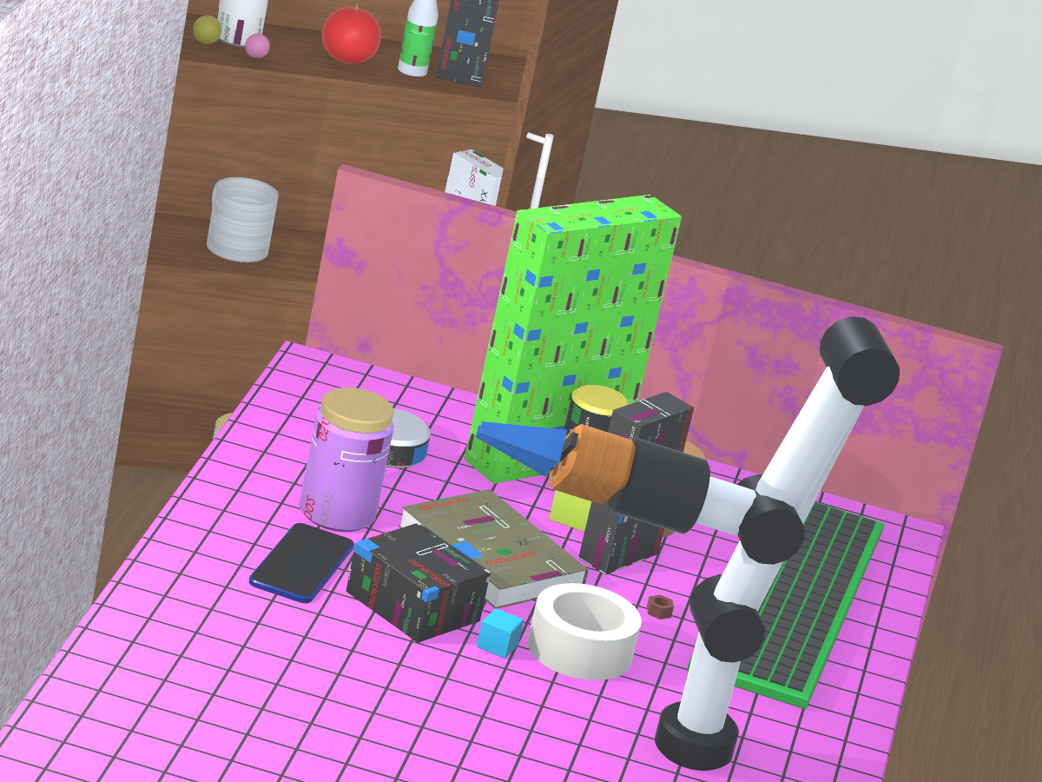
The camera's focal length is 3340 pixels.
From where the picture was taken, the nut seen at (660, 606) is about 355 cm away.
The jar seen at (347, 460) appears at a camera distance of 354 cm.
From where the picture was taken, the book seen at (498, 545) is about 357 cm away.
The camera sees the box seen at (571, 314) at a depth of 369 cm.
The point at (583, 371) is at a depth of 374 cm.
